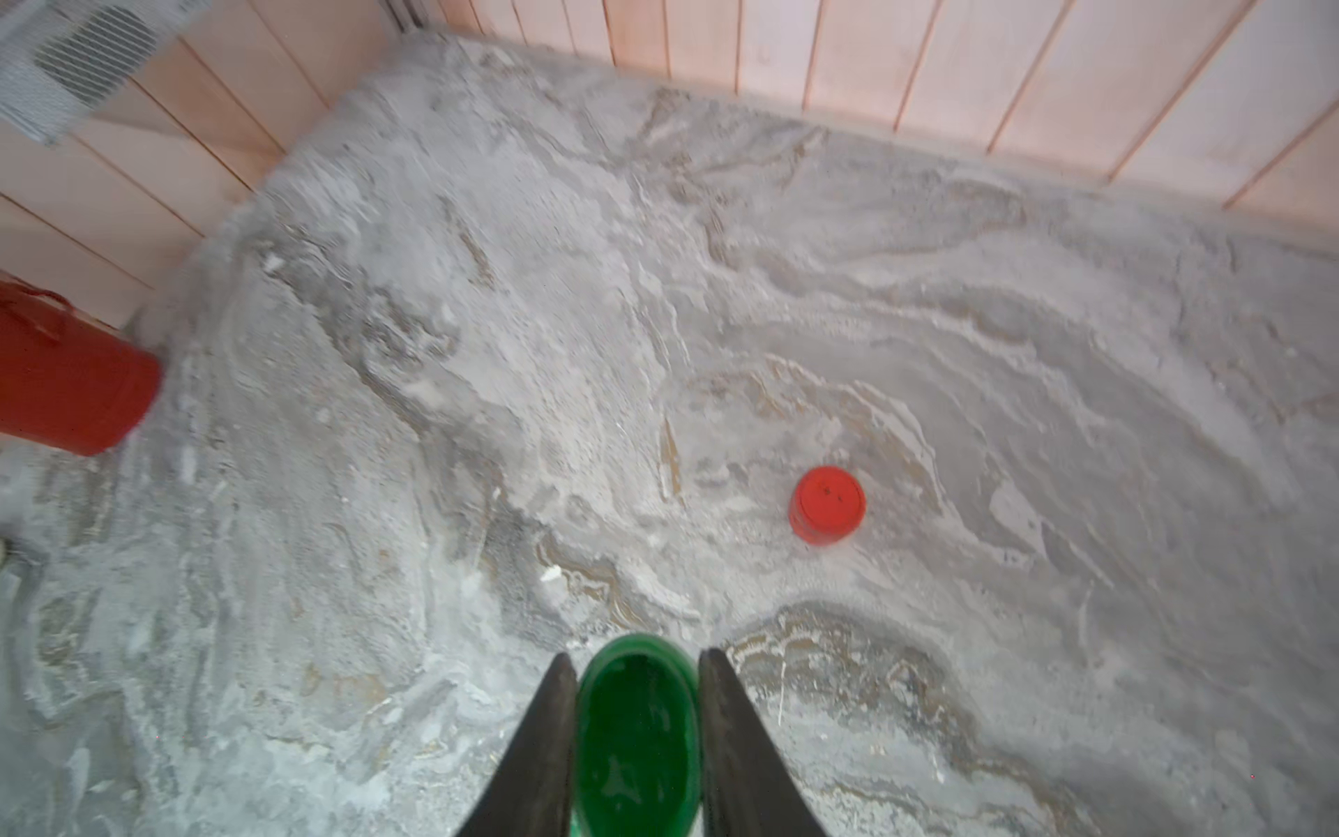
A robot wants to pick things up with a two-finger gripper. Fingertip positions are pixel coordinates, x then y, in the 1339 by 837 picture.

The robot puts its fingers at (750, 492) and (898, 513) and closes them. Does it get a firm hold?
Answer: Yes

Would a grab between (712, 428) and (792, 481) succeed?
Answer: No

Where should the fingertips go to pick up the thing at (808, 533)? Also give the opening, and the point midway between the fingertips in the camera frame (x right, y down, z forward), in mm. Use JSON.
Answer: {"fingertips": [[778, 481], [867, 548]], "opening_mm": 54, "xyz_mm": [98, 51, 255]}

